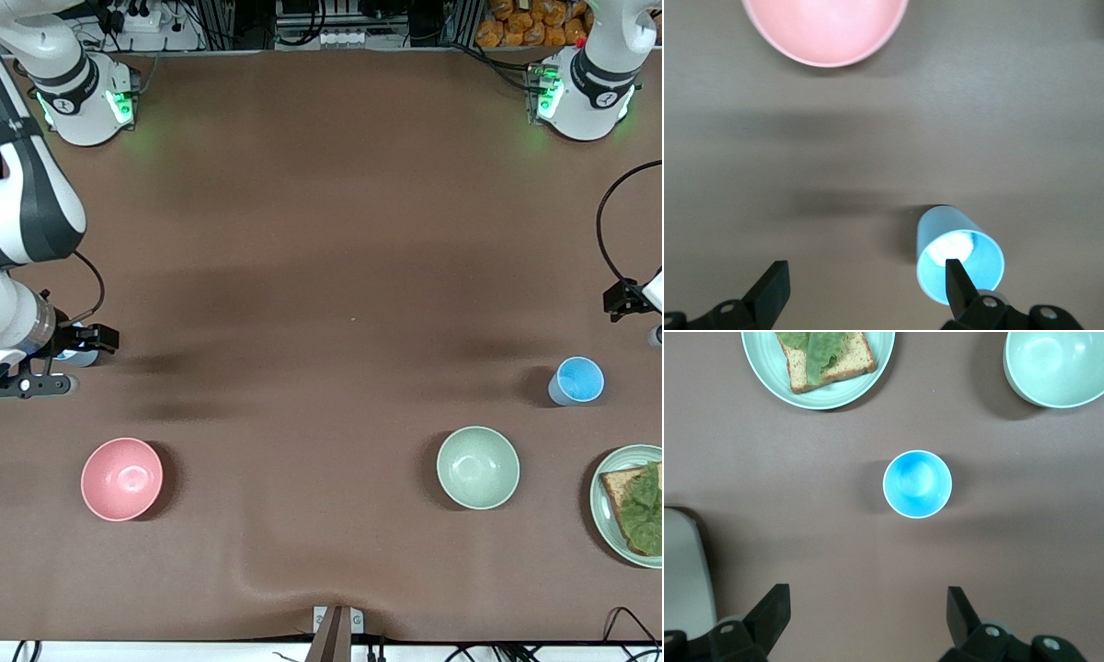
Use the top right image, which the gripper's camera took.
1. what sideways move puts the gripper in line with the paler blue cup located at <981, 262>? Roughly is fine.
11 cm to the right.
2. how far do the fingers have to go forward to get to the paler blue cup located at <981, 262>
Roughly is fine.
10 cm.
